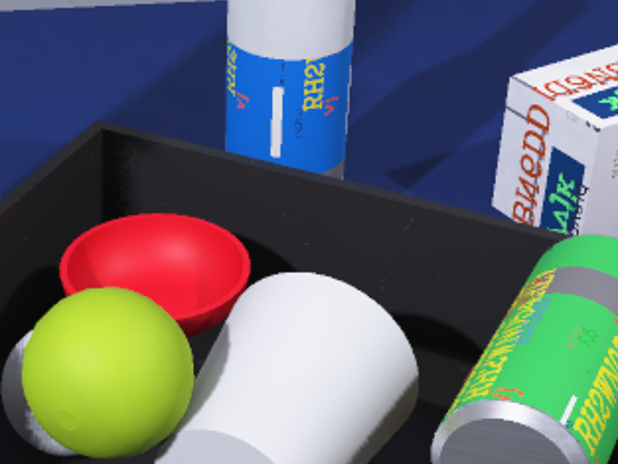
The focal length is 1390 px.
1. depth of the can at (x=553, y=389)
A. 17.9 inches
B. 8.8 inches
A
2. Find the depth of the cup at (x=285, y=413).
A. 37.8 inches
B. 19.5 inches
B
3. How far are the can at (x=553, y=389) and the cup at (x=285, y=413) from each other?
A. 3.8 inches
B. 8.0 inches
A
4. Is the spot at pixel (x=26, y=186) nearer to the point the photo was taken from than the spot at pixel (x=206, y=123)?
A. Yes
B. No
A
